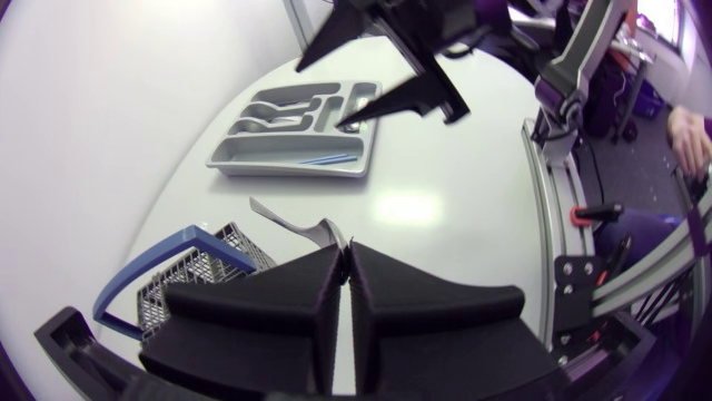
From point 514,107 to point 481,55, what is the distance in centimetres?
27.6

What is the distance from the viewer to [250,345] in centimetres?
3.5

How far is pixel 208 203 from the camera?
0.507 metres

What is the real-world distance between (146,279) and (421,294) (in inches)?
24.78

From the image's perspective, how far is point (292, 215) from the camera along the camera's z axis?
430 mm

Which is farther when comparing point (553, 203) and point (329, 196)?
point (329, 196)

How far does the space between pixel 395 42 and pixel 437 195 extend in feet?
0.861

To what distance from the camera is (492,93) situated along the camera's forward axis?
504 mm

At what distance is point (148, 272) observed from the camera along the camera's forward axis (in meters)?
0.423

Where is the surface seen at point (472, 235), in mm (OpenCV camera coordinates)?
(184, 78, 328)

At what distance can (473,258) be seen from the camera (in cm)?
30.7

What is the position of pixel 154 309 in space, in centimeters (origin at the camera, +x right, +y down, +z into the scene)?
(-26.7, 17.8, 24.2)

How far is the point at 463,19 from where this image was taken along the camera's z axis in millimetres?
138

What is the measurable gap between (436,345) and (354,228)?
13.91 inches

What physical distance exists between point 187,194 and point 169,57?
0.431 meters

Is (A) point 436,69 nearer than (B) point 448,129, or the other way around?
(A) point 436,69

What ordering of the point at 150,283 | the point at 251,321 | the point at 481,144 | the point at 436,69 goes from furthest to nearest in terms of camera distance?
1. the point at 481,144
2. the point at 150,283
3. the point at 436,69
4. the point at 251,321

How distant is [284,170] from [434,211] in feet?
0.881

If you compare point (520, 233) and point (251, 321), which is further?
point (520, 233)

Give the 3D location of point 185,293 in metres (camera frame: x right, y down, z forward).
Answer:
(-0.030, 0.021, 0.037)

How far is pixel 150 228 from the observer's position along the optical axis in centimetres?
50.7

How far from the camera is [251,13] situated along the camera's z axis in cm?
84.9

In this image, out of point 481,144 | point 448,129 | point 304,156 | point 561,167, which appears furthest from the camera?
point 304,156
